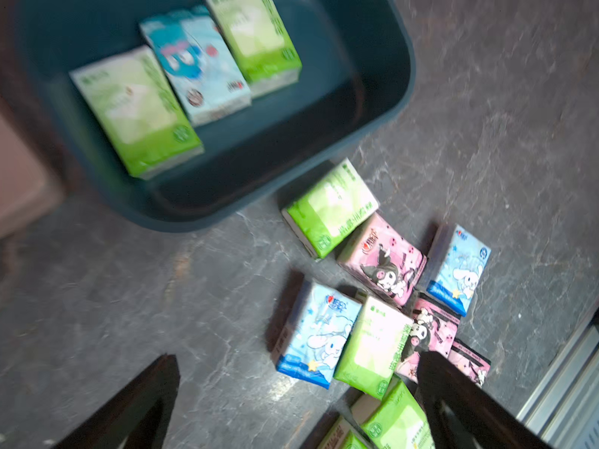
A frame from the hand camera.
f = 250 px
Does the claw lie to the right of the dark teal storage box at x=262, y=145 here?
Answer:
Yes.
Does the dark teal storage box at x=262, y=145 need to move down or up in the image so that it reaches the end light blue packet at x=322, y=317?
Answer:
Down.
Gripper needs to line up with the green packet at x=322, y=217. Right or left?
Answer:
Right.
